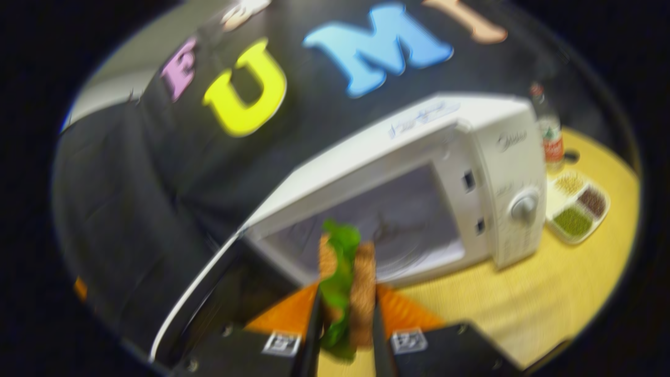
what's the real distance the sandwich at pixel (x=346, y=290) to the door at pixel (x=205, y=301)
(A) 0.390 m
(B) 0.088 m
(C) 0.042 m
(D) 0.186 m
(D) 0.186 m
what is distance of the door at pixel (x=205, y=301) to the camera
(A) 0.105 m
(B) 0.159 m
(B) 0.159 m
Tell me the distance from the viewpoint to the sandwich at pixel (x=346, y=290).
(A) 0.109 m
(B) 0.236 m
(A) 0.109 m
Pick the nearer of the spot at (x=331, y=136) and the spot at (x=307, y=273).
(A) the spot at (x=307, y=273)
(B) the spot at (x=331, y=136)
(A) the spot at (x=307, y=273)
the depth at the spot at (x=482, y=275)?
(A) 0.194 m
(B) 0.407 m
(A) 0.194 m
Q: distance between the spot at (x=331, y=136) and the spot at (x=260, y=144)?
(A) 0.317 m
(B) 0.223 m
(B) 0.223 m
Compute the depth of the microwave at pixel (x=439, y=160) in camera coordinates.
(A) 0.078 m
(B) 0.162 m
(B) 0.162 m
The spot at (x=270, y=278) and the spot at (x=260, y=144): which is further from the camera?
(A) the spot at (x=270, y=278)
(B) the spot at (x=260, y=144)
(B) the spot at (x=260, y=144)
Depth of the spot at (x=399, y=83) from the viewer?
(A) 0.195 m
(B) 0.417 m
(B) 0.417 m
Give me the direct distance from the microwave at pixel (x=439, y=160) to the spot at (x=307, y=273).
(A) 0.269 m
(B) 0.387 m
(A) 0.269 m
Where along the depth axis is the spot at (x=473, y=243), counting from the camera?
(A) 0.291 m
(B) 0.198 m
(B) 0.198 m
